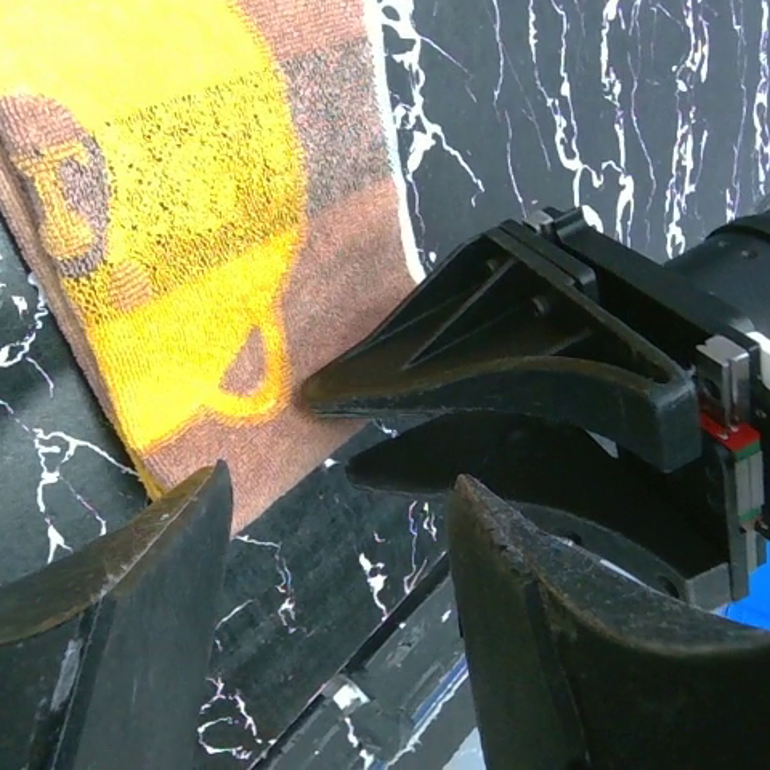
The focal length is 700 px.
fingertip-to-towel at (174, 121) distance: 11.1 cm
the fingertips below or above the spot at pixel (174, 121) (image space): below
